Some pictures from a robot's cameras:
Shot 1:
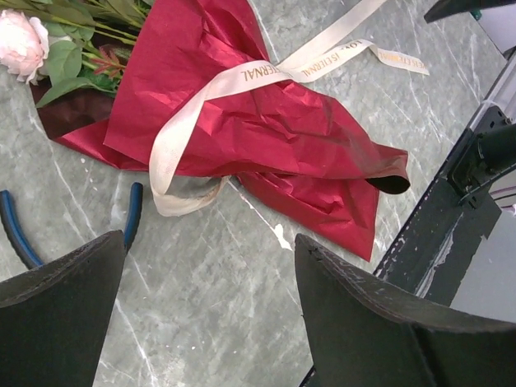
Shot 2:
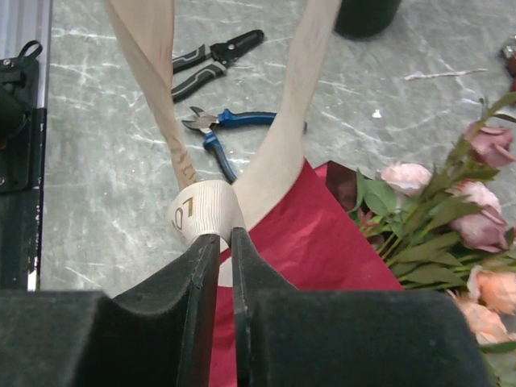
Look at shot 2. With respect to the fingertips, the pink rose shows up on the right side of the frame.
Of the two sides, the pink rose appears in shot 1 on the left.
